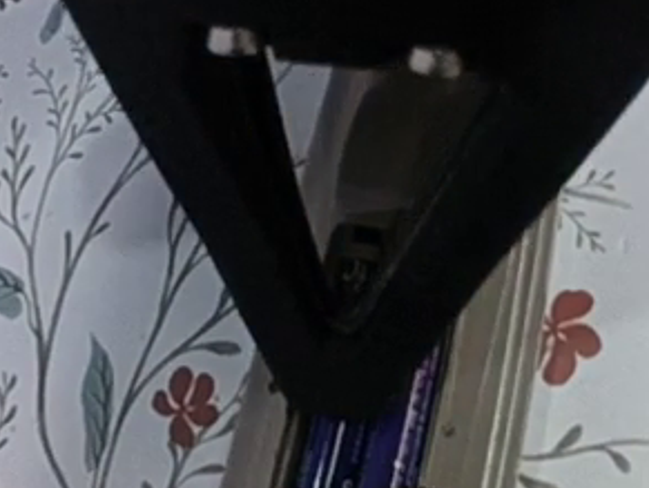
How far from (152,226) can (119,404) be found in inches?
1.60

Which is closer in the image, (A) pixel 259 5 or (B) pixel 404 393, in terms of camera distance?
(A) pixel 259 5

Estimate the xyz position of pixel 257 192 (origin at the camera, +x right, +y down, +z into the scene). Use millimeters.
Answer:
(-8, -6, 94)

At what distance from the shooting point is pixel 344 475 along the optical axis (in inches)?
4.63

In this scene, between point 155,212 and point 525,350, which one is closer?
point 525,350

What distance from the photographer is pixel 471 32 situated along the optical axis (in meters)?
0.070

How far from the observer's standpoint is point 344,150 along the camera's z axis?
0.449 feet

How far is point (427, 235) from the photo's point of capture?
94 mm

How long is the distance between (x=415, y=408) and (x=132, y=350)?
6.9cm

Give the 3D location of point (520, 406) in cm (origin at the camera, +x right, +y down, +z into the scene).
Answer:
(3.0, 2.6, 11.6)

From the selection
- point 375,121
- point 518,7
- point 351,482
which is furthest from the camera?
point 375,121

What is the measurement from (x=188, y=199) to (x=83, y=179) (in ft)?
0.320

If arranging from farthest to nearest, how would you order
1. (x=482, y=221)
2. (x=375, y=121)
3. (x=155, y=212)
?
(x=155, y=212)
(x=375, y=121)
(x=482, y=221)

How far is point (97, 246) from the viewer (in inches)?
6.77

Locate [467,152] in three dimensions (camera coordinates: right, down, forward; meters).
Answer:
(0.016, -0.010, 0.085)

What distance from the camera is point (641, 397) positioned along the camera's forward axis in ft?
0.416

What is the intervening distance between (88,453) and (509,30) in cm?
12.8

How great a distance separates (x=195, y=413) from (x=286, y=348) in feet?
0.168

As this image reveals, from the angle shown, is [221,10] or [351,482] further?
[351,482]

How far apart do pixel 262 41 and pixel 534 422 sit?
8.9 centimetres

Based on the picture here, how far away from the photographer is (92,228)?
0.571ft

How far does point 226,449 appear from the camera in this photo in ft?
0.481

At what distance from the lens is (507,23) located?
2.72 inches
